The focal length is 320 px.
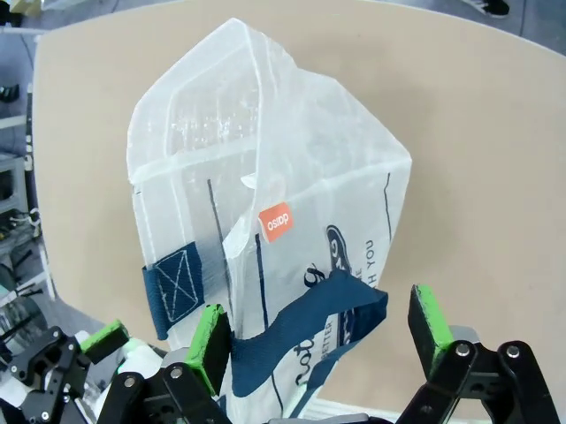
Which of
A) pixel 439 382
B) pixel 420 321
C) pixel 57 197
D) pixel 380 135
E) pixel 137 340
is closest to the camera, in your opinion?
pixel 439 382

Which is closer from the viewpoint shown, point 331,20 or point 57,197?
point 331,20

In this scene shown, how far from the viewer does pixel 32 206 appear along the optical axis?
1.820 m

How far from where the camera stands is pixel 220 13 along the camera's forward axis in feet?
1.167

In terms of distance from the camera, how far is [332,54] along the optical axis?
1.123 feet

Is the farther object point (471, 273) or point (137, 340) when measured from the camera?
point (137, 340)

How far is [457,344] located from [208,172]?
0.139 meters

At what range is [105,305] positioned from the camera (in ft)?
1.885

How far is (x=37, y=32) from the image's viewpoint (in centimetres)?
137.8

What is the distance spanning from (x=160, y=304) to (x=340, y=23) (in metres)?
0.352

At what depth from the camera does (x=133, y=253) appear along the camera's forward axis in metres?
0.506

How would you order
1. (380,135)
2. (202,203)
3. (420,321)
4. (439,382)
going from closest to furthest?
(439,382)
(420,321)
(202,203)
(380,135)

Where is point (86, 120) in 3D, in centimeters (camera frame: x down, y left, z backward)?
(-16.5, 33.2, -45.4)

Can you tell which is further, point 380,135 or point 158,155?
point 380,135

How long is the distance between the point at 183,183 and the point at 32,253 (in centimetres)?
267.0

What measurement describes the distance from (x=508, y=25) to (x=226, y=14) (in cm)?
120.1

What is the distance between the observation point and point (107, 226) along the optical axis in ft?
1.658

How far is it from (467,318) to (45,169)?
0.783 meters

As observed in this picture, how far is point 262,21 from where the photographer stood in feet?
1.146

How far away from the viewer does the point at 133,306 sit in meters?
0.549

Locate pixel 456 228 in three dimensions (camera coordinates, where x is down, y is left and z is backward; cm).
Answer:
(1.2, -21.6, -36.5)

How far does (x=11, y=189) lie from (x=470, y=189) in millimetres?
2473

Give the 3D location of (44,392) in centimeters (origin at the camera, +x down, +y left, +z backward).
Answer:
(12.0, 16.5, -15.4)
